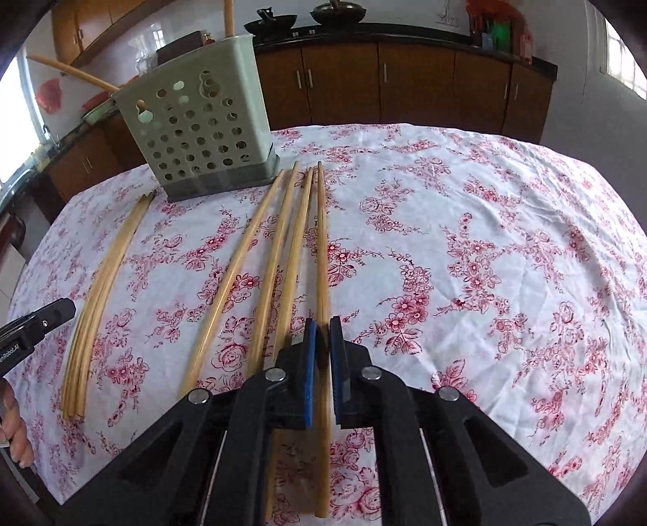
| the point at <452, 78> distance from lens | 35.9in |
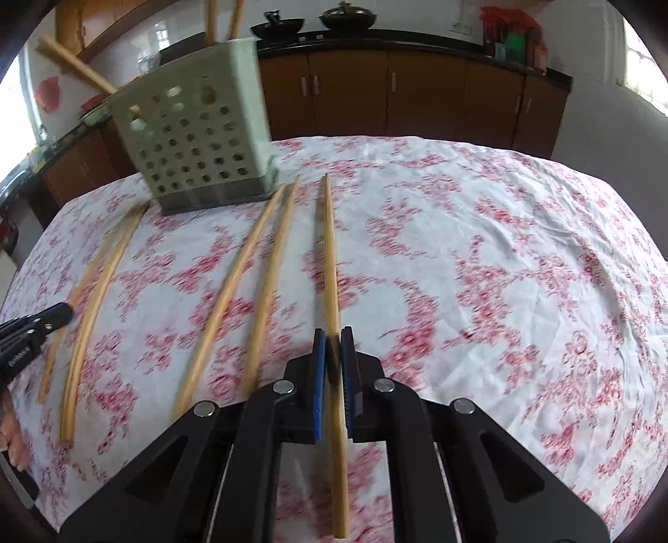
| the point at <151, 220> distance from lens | 8.7in |
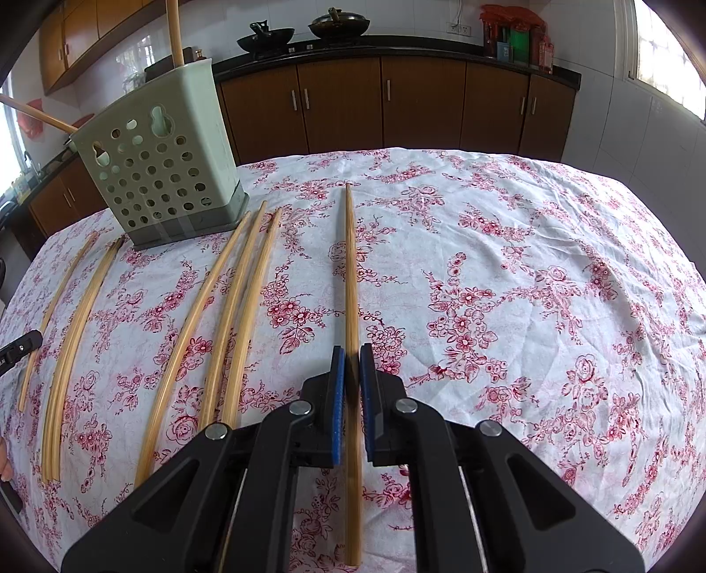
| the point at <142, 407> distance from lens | 4.4in |
